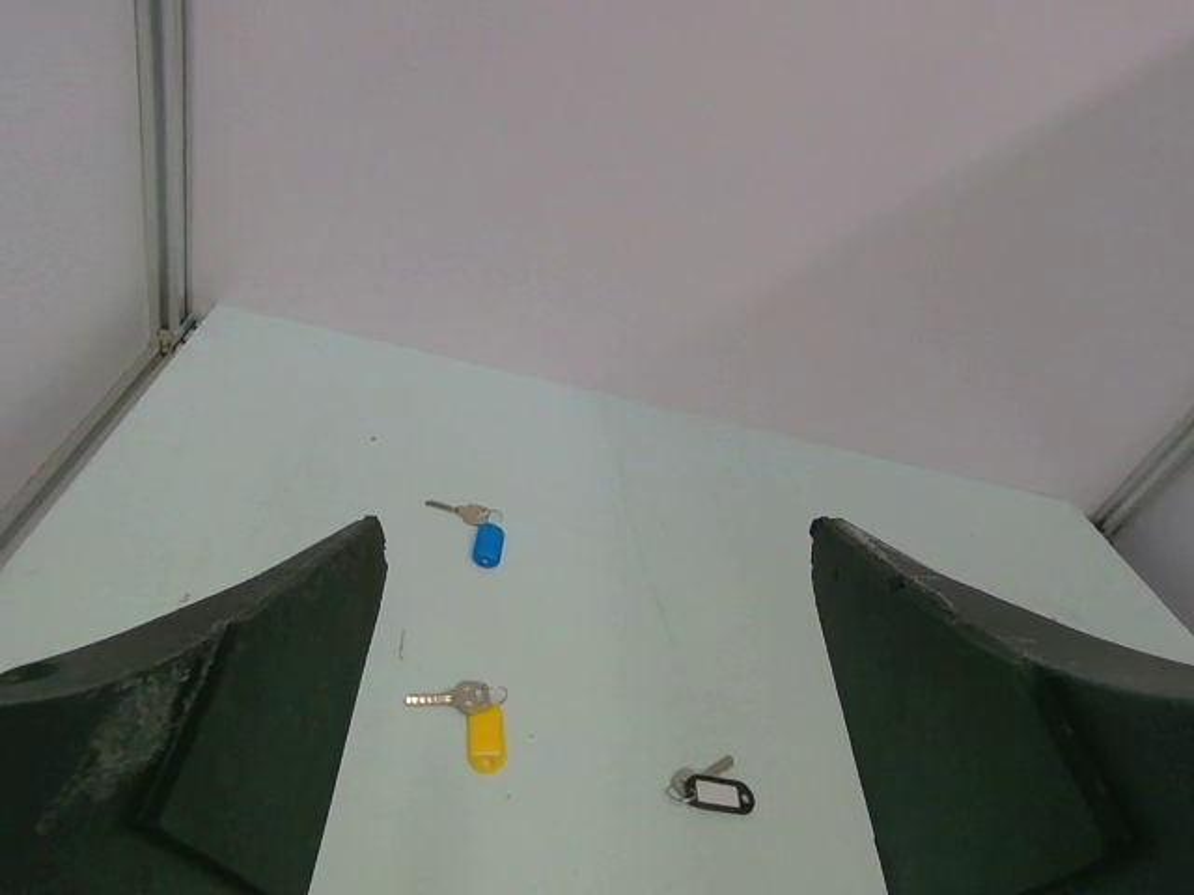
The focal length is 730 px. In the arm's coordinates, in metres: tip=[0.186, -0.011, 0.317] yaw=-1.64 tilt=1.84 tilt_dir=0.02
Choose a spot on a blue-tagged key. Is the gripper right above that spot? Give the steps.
Blue-tagged key: pixel (491, 539)
Spot straight below the gripper: below the picture
Error right in the picture ≈ 0.000 m
Error up in the picture ≈ 0.329 m
Picture right, in the arm's axes = (cos(yaw), sin(yaw)) = (cos(-1.64), sin(-1.64)) = (-0.069, -0.998)
Picture up, in the arm's axes = (-sin(yaw), cos(yaw)) = (0.998, -0.069)
Move = error right × picture right + error up × picture up = 0.000 × (-0.069, -0.998) + 0.329 × (0.998, -0.069) = (0.328, -0.023) m
Target = tip + move = (0.186, -0.011) + (0.328, -0.023) = (0.514, -0.034) m
Length of the move = √(0.328² + (-0.023)²) = 0.329 m
Lined up (within 0.02 m)? 0.329 ≥ 0.02, so no
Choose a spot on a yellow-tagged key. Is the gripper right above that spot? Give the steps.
Yellow-tagged key: pixel (487, 726)
Spot straight below the gripper: below the picture
Error right in the picture ≈ 0.020 m
Error up in the picture ≈ 0.166 m
Picture right, in the arm's axes = (cos(yaw), sin(yaw)) = (cos(-1.64), sin(-1.64)) = (-0.069, -0.998)
Picture up, in the arm's axes = (-sin(yaw), cos(yaw)) = (0.998, -0.069)
Move = error right × picture right + error up × picture up = 0.020 × (-0.069, -0.998) + 0.166 × (0.998, -0.069) = (0.164, -0.031) m
Target = tip + move = (0.186, -0.011) + (0.164, -0.031) = (0.350, -0.042) m
Length of the move = √(0.164² + (-0.031)²) = 0.167 m
Lined up (within 0.02 m)? 0.167 ≥ 0.02, so no
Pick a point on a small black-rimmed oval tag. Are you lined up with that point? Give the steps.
Small black-rimmed oval tag: pixel (711, 793)
Spot straight below the gripper: below the picture
Error right in the picture ≈ 0.168 m
Error up in the picture ≈ 0.148 m
Picture right, in the arm's axes = (cos(yaw), sin(yaw)) = (cos(-1.64), sin(-1.64)) = (-0.069, -0.998)
Picture up, in the arm's axes = (-sin(yaw), cos(yaw)) = (0.998, -0.069)
Move = error right × picture right + error up × picture up = 0.168 × (-0.069, -0.998) + 0.148 × (0.998, -0.069) = (0.136, -0.178) m
Target = tip + move = (0.186, -0.011) + (0.136, -0.178) = (0.322, -0.189) m
Length of the move = √(0.136² + (-0.178)²) = 0.224 m
Lined up (within 0.02 m)? 0.224 ≥ 0.02, so no
